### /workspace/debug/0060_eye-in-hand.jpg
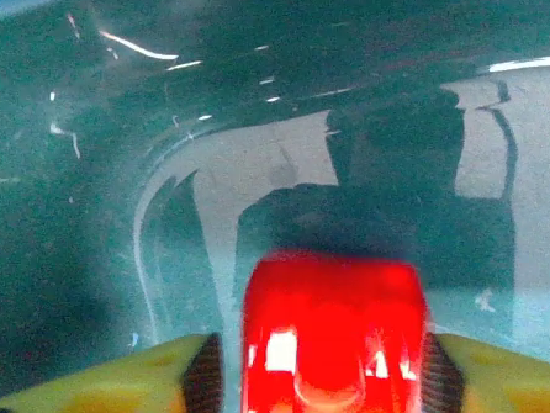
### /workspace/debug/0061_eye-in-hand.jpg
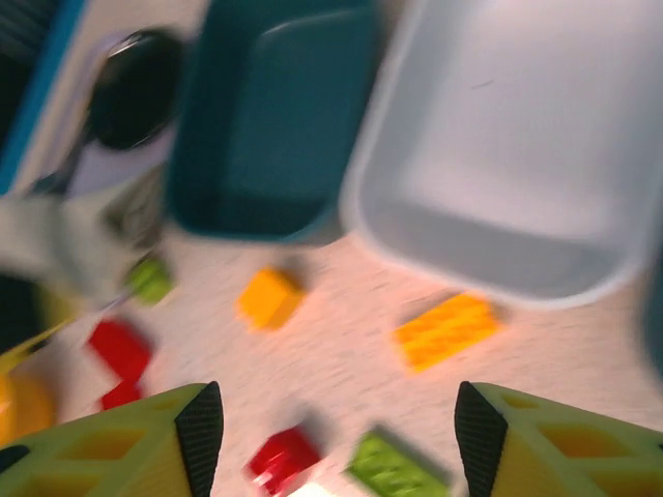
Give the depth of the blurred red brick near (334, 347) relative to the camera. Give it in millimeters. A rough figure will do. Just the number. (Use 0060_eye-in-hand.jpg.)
84
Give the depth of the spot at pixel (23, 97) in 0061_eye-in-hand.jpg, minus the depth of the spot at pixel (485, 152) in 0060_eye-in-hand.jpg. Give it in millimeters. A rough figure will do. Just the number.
494
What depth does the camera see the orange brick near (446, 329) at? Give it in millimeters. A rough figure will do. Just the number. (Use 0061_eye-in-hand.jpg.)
261
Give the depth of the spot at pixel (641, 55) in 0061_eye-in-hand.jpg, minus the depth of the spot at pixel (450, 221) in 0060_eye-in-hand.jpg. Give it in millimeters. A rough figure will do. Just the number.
161
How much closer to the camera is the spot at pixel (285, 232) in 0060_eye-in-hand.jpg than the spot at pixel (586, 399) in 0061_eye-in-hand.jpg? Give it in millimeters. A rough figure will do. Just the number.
129
